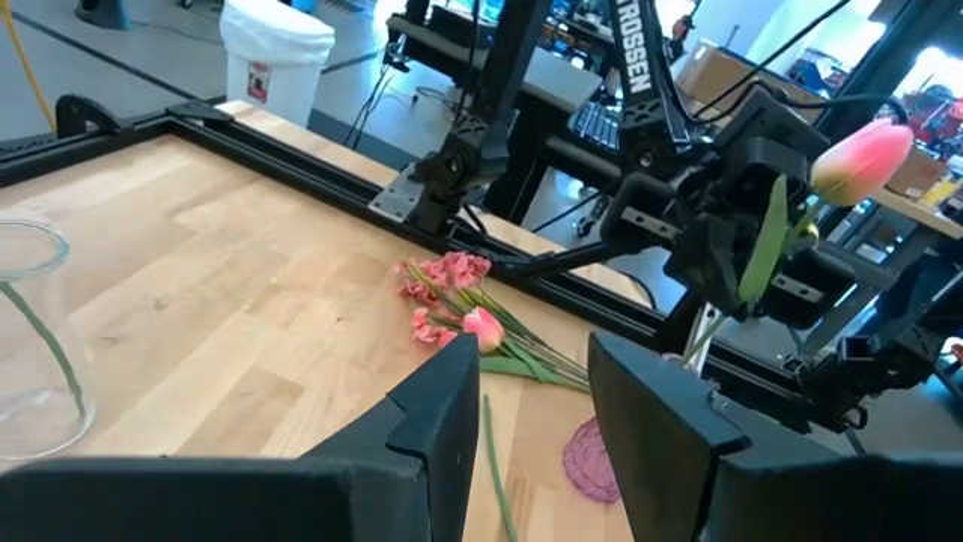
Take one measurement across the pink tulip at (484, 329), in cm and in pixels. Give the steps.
Actual size ≈ 4.8 cm
Edges: (470, 311), (497, 347)
Apparent size = √((497 − 470)² + (347 − 311)²) = 45 px
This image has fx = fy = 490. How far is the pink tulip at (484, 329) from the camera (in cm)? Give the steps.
Distance from the camera = focal length × actual size / apparent size = 490 × 4.8 / 45 = 52.3 cm
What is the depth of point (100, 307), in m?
0.41
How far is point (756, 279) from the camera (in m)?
0.34
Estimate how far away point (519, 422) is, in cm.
48.9
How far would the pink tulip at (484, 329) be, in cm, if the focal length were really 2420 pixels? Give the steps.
Distance from the camera = focal length × actual size / apparent size = 2420 × 4.8 / 45 = 258.1 cm
